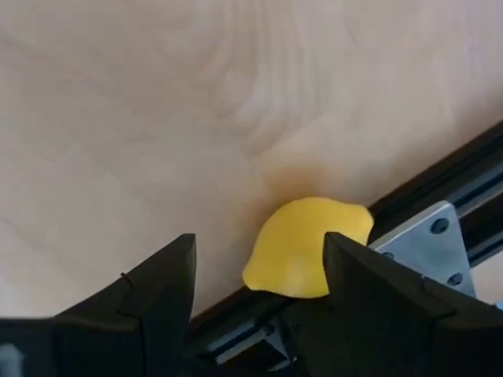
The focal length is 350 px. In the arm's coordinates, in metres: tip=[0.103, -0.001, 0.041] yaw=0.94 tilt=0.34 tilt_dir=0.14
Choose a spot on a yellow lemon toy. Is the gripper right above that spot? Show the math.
Yellow lemon toy: at (284, 267)
Spot straight below the gripper: (222, 166)
Offset right in the picture ≈ 0.020 m
Offset up in the picture ≈ -0.034 m
Picture right, in the arm's axes = (cos(yaw), sin(yaw)) = (cos(0.94), sin(0.94)) = (0.590, 0.808)
Picture up, in the arm's axes = (-sin(yaw), cos(yaw)) = (-0.808, 0.590)
Move = offset right × picture right + offset up × picture up = 0.020 × (0.590, 0.808) + (-0.034) × (-0.808, 0.590) = (0.039, -0.004) m
Goal = tip + move = (0.103, -0.001) + (0.039, -0.004) = (0.142, -0.005) m
Distance to move = √(0.039² + (-0.004)²) = 0.039 m
Lined up (within 0.02 m)? 0.039 ≥ 0.02, so no
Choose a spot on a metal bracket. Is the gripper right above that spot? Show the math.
Metal bracket: at (423, 244)
Spot straight below the gripper: (222, 166)
Offset right in the picture ≈ 0.096 m
Offset up in the picture ≈ -0.041 m
Picture right, in the arm's axes = (cos(yaw), sin(yaw)) = (cos(0.94), sin(0.94)) = (0.590, 0.808)
Picture up, in the arm's axes = (-sin(yaw), cos(yaw)) = (-0.808, 0.590)
Move = offset right × picture right + offset up × picture up = 0.096 × (0.590, 0.808) + (-0.041) × (-0.808, 0.590) = (0.090, 0.053) m
Goal = tip + move = (0.103, -0.001) + (0.090, 0.053) = (0.193, 0.052) m
Distance to move = √(0.090² + 0.053²) = 0.104 m
Lined up (within 0.02 m)? 0.104 ≥ 0.02, so no
